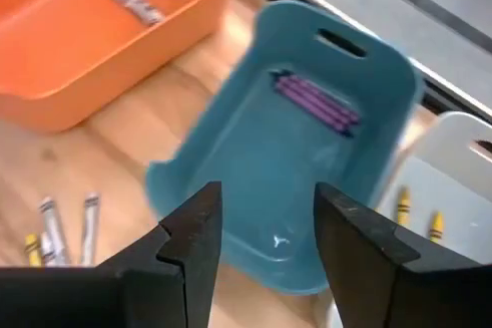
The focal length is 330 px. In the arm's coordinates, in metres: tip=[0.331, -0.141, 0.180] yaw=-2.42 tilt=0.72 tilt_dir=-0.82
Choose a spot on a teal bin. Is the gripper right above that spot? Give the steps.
Teal bin: pixel (260, 146)
Where the gripper would land: (262, 243)
Gap right in the image: about -0.001 m
Gap up in the image: about 0.087 m
Image right, in the arm's axes = (cos(yaw), sin(yaw)) = (cos(-2.42), sin(-2.42)) = (-0.751, -0.661)
Image up, in the arm's axes = (-sin(yaw), cos(yaw)) = (0.661, -0.751)
Move = gap right * image right + gap up * image up = -0.001 * (-0.751, -0.661) + 0.087 * (0.661, -0.751) = (0.058, -0.065) m
Target = tip + move = (0.331, -0.141) + (0.058, -0.065) = (0.389, -0.206) m
Distance to move = sqrt(0.058^2 + (-0.065)^2) = 0.087 m
Lined up (within 0.02 m)? 0.087 >= 0.02, so no
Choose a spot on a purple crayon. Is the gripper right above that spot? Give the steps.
Purple crayon: pixel (338, 126)
Where the gripper would land: (262, 243)
Gap right in the image: about 0.073 m
Gap up in the image: about 0.106 m
Image right, in the arm's axes = (cos(yaw), sin(yaw)) = (cos(-2.42), sin(-2.42)) = (-0.751, -0.661)
Image up, in the arm's axes = (-sin(yaw), cos(yaw)) = (0.661, -0.751)
Move = gap right * image right + gap up * image up = 0.073 * (-0.751, -0.661) + 0.106 * (0.661, -0.751) = (0.015, -0.128) m
Target = tip + move = (0.331, -0.141) + (0.015, -0.128) = (0.346, -0.269) m
Distance to move = sqrt(0.015^2 + (-0.128)^2) = 0.129 m
Lined up (within 0.02 m)? 0.129 >= 0.02, so no
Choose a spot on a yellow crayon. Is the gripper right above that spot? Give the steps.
Yellow crayon: pixel (32, 246)
Where the gripper would land: (262, 243)
Gap right in the image: about -0.192 m
Gap up in the image: about -0.004 m
Image right, in the arm's axes = (cos(yaw), sin(yaw)) = (cos(-2.42), sin(-2.42)) = (-0.751, -0.661)
Image up, in the arm's axes = (-sin(yaw), cos(yaw)) = (0.661, -0.751)
Move = gap right * image right + gap up * image up = -0.192 * (-0.751, -0.661) + (-0.004) * (0.661, -0.751) = (0.142, 0.130) m
Target = tip + move = (0.331, -0.141) + (0.142, 0.130) = (0.473, -0.011) m
Distance to move = sqrt(0.142^2 + 0.130^2) = 0.193 m
Lined up (within 0.02 m)? 0.193 >= 0.02, so no
